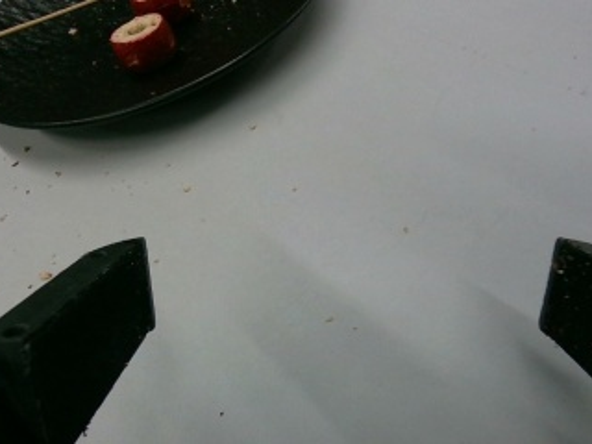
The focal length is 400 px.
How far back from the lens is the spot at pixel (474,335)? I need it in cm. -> approx. 10.8 cm
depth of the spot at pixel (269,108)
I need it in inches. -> approx. 7.1 in
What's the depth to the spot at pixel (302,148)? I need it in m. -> approx. 0.161 m
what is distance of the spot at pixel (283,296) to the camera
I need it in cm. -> approx. 12.7 cm
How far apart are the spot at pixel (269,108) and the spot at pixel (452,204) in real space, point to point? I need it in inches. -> approx. 3.6 in
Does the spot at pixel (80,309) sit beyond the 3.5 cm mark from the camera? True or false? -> true
